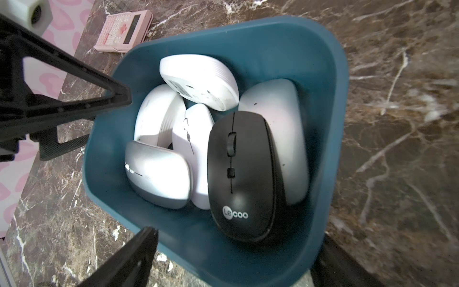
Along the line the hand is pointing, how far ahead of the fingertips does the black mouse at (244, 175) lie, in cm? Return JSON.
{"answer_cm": 2.6}
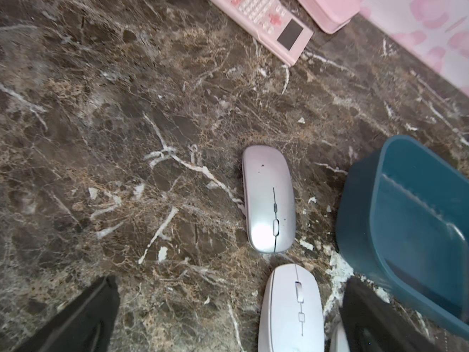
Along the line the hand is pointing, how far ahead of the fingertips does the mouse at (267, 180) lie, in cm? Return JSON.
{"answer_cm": 15.2}
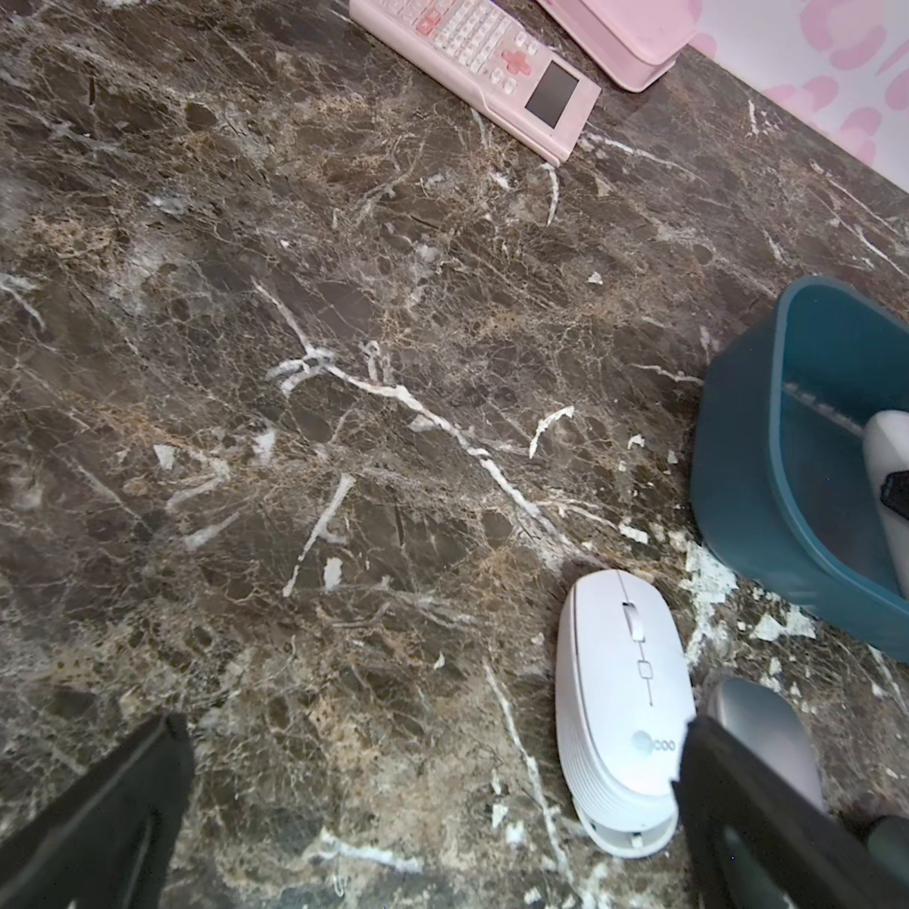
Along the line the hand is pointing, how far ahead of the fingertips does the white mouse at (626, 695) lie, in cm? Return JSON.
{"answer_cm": 8.2}
